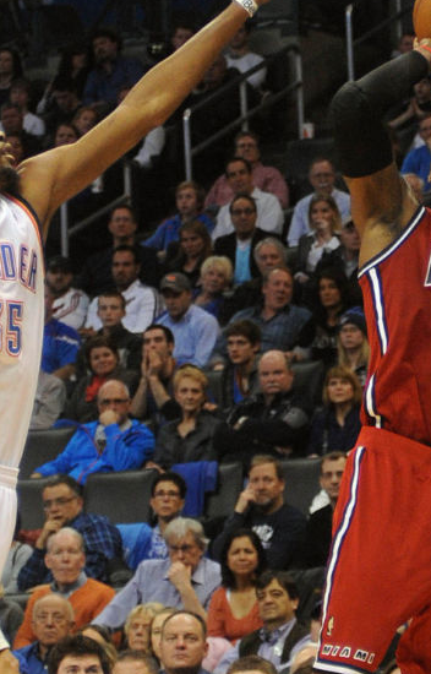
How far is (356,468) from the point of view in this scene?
492 cm

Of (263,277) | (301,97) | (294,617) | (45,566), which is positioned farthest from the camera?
(301,97)

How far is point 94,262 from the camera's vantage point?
1522 cm

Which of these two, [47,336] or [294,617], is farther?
[47,336]

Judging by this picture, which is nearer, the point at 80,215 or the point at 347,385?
the point at 347,385

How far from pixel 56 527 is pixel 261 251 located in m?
3.00

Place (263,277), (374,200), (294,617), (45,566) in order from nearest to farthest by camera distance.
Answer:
(374,200) < (294,617) < (45,566) < (263,277)

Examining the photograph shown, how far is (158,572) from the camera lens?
1060cm

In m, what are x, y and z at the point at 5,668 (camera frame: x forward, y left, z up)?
(5.86, 0.69, -1.09)

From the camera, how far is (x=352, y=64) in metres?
15.9

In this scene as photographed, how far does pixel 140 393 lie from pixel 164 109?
7.53m

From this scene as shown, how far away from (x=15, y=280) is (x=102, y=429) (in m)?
7.73

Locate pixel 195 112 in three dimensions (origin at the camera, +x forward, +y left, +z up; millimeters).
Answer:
(16125, 180, 1998)

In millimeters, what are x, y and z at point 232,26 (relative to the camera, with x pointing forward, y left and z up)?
(5139, -47, 878)

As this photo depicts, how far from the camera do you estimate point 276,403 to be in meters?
11.7

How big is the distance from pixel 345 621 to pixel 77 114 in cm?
1189

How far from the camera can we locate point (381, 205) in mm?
5052

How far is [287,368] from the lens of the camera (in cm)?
1173

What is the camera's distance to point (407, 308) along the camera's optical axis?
16.0ft

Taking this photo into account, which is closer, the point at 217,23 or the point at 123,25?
the point at 217,23

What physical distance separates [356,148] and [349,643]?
1348mm

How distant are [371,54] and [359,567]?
1218 centimetres

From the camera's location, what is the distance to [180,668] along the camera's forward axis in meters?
8.95
